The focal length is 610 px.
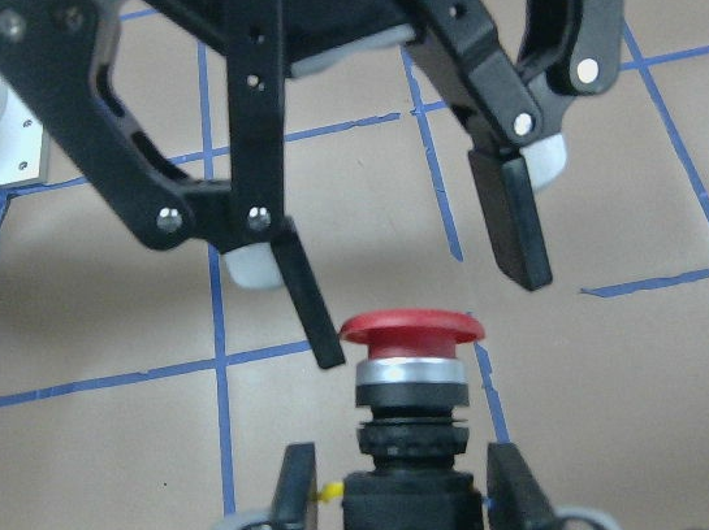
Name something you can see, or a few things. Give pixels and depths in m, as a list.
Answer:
- red cap (413,330): 0.154 m

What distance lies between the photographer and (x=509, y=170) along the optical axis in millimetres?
147

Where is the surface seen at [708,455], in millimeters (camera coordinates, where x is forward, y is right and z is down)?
(482, 283, 153)

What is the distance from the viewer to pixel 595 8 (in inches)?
5.43

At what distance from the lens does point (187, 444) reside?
1.790 ft

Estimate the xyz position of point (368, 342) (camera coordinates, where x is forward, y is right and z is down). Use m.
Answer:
(0.160, 0.004, 0.020)

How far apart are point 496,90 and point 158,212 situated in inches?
3.20

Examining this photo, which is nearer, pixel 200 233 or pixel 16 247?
pixel 200 233

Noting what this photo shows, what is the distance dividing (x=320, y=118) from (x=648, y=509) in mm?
487

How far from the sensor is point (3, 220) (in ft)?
2.222

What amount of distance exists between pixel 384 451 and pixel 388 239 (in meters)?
0.462

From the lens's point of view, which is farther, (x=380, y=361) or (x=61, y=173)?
(x=61, y=173)

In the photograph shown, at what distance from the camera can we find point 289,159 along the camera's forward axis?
0.656m

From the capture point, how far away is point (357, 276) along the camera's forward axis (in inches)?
23.17

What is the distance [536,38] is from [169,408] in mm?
501

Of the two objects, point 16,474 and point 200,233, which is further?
point 16,474

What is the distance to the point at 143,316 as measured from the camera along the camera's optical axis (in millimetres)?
604

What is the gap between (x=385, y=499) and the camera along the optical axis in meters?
0.128
